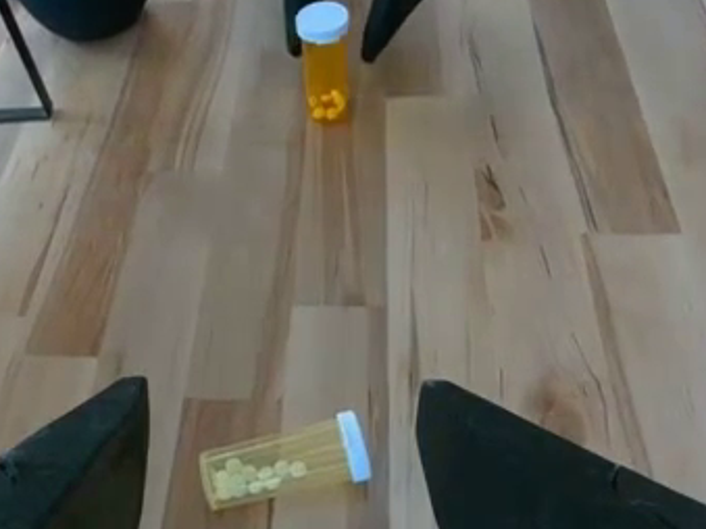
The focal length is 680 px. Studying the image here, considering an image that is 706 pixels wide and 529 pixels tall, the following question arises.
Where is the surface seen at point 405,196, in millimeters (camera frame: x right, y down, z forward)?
(25, -35, 360)

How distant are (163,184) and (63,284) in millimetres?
81

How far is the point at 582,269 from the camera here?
33.0 centimetres

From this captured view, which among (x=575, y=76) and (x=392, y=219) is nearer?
(x=392, y=219)

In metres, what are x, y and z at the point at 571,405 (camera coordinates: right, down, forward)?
(0.087, 0.057, 0.289)

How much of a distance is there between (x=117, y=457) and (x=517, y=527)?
4.8cm

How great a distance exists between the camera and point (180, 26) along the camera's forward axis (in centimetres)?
46.4

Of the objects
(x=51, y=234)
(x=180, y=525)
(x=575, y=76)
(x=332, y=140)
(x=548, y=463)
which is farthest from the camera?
(x=575, y=76)

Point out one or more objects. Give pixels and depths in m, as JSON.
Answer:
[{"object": "pale yellow bottle", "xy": [286, 461], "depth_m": 0.269}]

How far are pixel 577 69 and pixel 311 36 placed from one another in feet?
0.532

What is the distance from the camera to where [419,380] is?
29.7 centimetres

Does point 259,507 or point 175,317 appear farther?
point 175,317

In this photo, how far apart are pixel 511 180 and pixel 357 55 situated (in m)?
0.136

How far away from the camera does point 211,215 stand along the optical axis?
13.97 inches

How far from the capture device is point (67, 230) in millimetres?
351

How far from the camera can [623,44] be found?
1.409 ft

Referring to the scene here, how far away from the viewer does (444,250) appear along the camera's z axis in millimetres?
338

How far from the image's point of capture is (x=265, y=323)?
31.4cm
